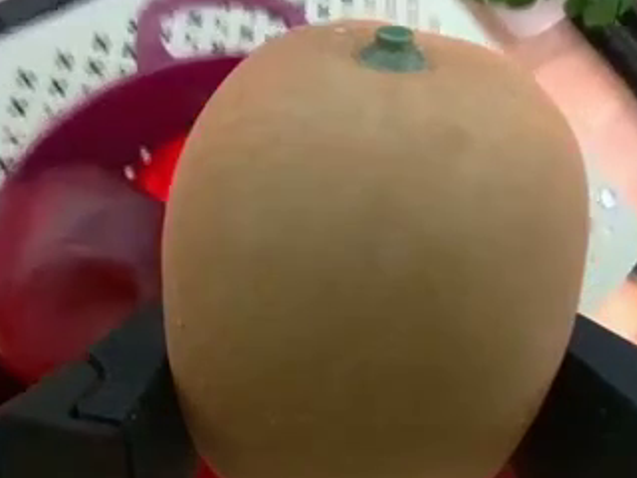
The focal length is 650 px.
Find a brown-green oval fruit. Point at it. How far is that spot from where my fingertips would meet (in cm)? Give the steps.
Where the fingertips would meet: pixel (345, 296), depth: about 11.0 cm
Brown-green oval fruit: pixel (375, 236), depth: about 6.3 cm
Ahead = object depth - fingertip depth = 6.3 - 11.0 = -4.7 cm
Right of the fingertips: about -0.1 cm
Down from the fingertips: about -1.4 cm
Distance = sqrt(ahead^2 + right^2 + down^2) = sqrt((-4.7)^2 + (-0.1)^2 + (-1.4)^2) = 4.9 cm
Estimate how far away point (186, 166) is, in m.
0.074
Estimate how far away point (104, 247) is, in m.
0.123
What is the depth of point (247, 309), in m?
0.066
